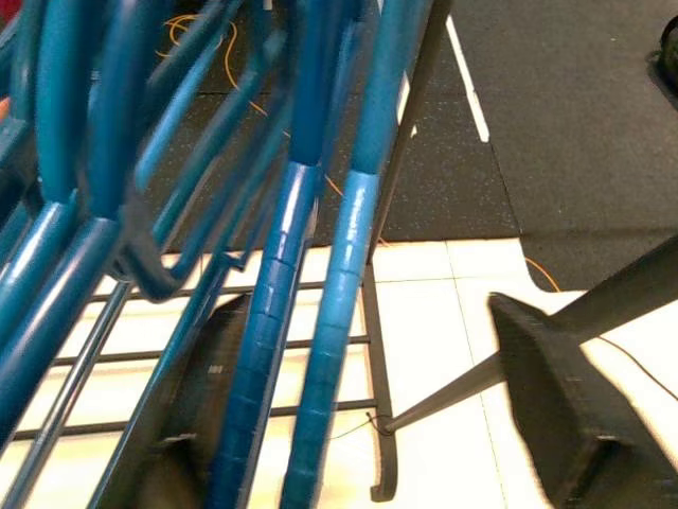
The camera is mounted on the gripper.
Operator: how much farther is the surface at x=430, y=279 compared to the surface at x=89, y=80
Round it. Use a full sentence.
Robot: With the surface at x=89, y=80 set to zero depth, the surface at x=430, y=279 sits at 0.83 meters.
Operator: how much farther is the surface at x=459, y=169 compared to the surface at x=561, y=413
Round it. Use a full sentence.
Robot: With the surface at x=561, y=413 set to zero depth, the surface at x=459, y=169 sits at 0.94 meters.
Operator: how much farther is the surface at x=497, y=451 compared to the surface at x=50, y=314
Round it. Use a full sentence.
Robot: With the surface at x=50, y=314 set to zero depth, the surface at x=497, y=451 sits at 0.70 meters.
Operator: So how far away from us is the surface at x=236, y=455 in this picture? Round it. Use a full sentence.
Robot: The image puts the surface at x=236, y=455 at a depth of 0.08 meters.
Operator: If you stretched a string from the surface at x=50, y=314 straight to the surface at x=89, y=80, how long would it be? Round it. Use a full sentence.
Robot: From the surface at x=50, y=314 to the surface at x=89, y=80 it is 0.05 meters.
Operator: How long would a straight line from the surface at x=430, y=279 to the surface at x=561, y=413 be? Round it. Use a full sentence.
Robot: Going straight from the surface at x=430, y=279 to the surface at x=561, y=413 covers 0.85 meters.
